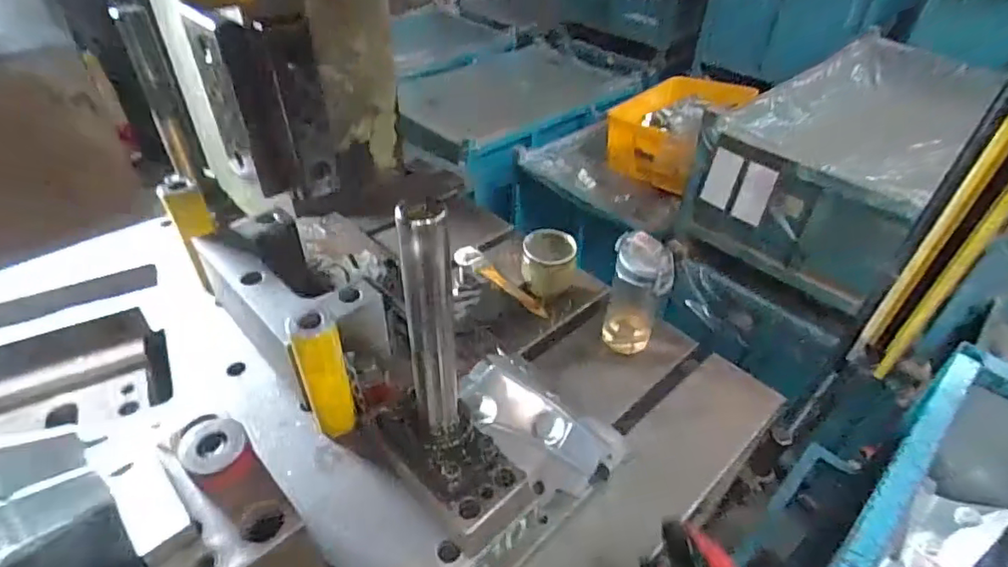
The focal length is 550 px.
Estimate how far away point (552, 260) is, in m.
0.81
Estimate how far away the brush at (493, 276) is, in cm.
84.6
